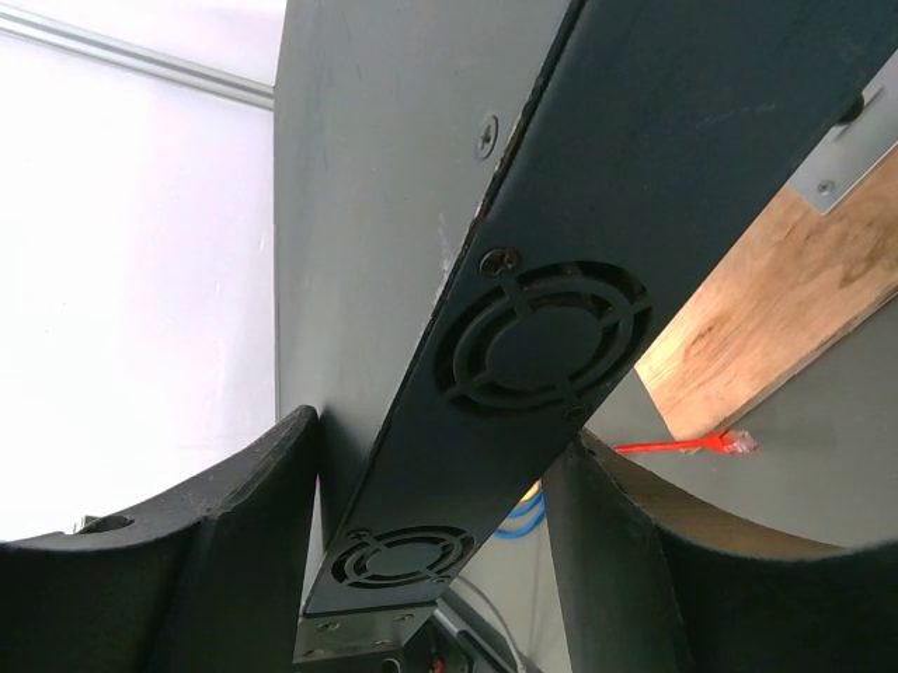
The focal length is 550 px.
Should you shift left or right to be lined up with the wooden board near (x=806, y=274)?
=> The wooden board near (x=806, y=274)? right.
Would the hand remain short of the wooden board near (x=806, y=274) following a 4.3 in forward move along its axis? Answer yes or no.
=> yes
